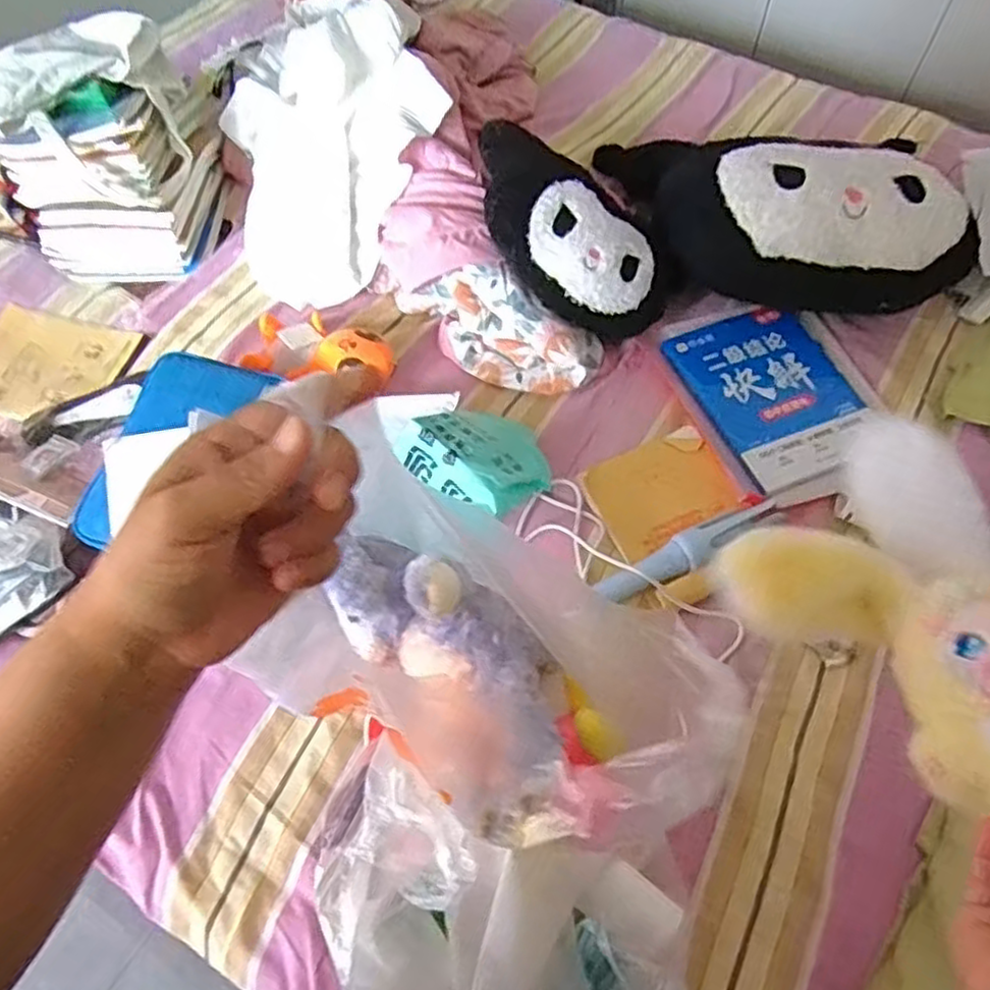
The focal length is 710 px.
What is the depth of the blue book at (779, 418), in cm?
102.6
